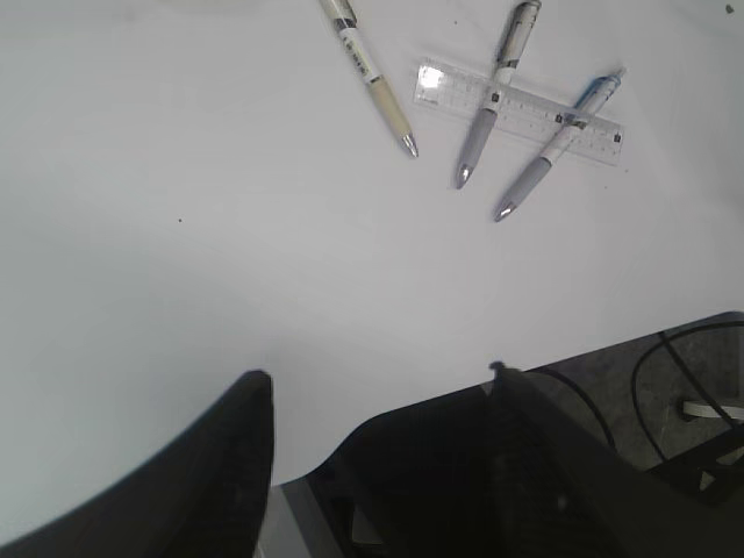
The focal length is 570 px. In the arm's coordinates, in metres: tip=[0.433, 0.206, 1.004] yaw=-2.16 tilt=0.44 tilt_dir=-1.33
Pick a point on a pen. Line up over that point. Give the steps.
Pen: pixel (602, 87)
Going straight down, the gripper lands at: (258, 294)
Error right in the picture ~ 0.239 m
Error up in the picture ~ 0.141 m
Picture right, in the arm's axes = (cos(yaw), sin(yaw)) = (cos(-2.16), sin(-2.16)) = (-0.556, -0.831)
Picture up, in the arm's axes = (-sin(yaw), cos(yaw)) = (0.831, -0.556)
Move = error right * picture right + error up * picture up = 0.239 * (-0.556, -0.831) + 0.141 * (0.831, -0.556) = (-0.016, -0.277) m
New position = tip + move = (0.433, 0.206) + (-0.016, -0.277) = (0.417, -0.071) m
Distance to move = sqrt((-0.016)**2 + (-0.277)**2) = 0.277 m
Lined up to begin with (within 0.02 m)? 0.277 >= 0.02, so no
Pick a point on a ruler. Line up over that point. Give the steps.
Ruler: pixel (450, 90)
Going straight down, the gripper lands at: (258, 294)
Error right in the picture ~ 0.124 m
Error up in the picture ~ 0.132 m
Picture right, in the arm's axes = (cos(yaw), sin(yaw)) = (cos(-2.16), sin(-2.16)) = (-0.556, -0.831)
Picture up, in the arm's axes = (-sin(yaw), cos(yaw)) = (0.831, -0.556)
Move = error right * picture right + error up * picture up = 0.124 * (-0.556, -0.831) + 0.132 * (0.831, -0.556) = (0.041, -0.176) m
New position = tip + move = (0.433, 0.206) + (0.041, -0.176) = (0.474, 0.030) m
Distance to move = sqrt(0.041**2 + (-0.176)**2) = 0.181 m
Lined up to begin with (within 0.02 m)? 0.181 >= 0.02, so no
